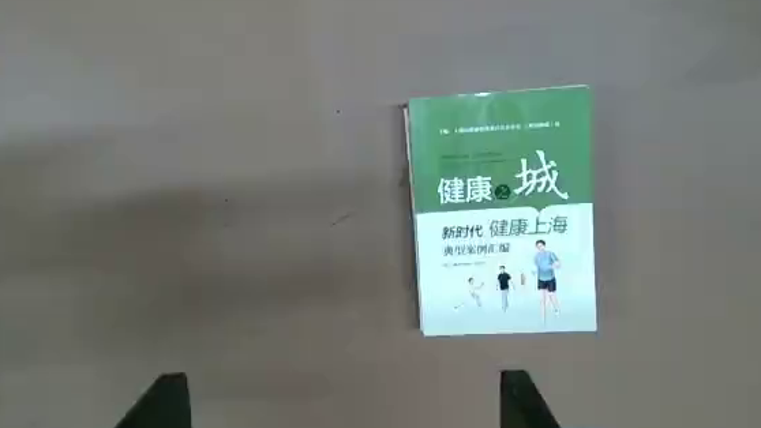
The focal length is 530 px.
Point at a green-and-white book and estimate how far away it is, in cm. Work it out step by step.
Position in the image: (503, 210)
Endpoints: (497, 91), (504, 332)
Span in the image = sqrt((504 - 497)**2 + (332 - 91)**2) = 241 px
True span ~ 24.0 cm
Depth = focal length * true span / span in the image = 530 * 24.0 / 241 = 52.8 cm
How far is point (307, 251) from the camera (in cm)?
57.6
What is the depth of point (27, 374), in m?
0.613
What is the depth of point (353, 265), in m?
0.575
